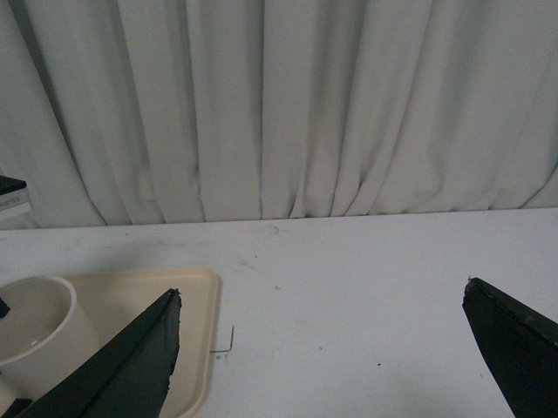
The spot at [477, 69] and the pale pleated curtain at [305, 104]: distance, in centimetres?

about 24 centimeters

Based on this photo, what's the distance between the spot at [302, 209] and the spot at [239, 387], in centimetres?

about 32 centimeters

Which sits closer to the camera, the pale pleated curtain at [305, 104] or the spot at [270, 231], in this frame?

the pale pleated curtain at [305, 104]

Tell me how far into the scene the spot at [239, 387] sits, measured from the camera. Measure in centimetres.

about 35 centimeters

Can you tell how far the spot at [505, 154] is from the camera, in centimetres?

about 56 centimeters

